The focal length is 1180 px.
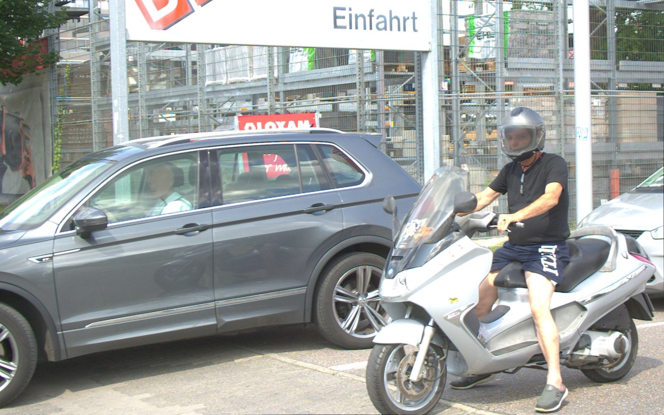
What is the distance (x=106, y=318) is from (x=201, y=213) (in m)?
0.96

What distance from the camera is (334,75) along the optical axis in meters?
18.0

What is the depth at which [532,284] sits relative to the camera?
6.70 metres

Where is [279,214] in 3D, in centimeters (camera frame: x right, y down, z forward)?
(-35, 8, 829)

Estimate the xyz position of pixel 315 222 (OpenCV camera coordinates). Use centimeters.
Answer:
(-10, 14, 840)

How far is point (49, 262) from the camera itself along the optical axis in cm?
757

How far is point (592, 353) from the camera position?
6.82 meters

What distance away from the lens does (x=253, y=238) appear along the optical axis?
8.10 metres

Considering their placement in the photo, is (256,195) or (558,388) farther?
(256,195)

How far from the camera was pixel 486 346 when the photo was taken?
251 inches

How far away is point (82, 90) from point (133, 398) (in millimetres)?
23174

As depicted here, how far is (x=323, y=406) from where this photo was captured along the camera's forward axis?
6.89 m

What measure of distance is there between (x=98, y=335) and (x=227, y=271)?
3.17ft

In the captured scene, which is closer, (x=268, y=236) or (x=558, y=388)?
(x=558, y=388)

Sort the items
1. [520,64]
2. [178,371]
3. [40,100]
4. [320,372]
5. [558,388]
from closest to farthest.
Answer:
[558,388]
[320,372]
[178,371]
[520,64]
[40,100]

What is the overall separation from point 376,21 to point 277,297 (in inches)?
258

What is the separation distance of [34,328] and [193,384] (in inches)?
42.9

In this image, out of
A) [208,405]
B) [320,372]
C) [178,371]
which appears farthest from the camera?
[178,371]

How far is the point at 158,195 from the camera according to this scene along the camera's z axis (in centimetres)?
943

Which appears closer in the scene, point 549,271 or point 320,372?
point 549,271

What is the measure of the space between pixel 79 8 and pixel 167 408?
23.8 meters

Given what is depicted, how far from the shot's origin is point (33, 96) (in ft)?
94.4

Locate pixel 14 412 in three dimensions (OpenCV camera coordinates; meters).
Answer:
(-1.97, 1.30, 7.41)
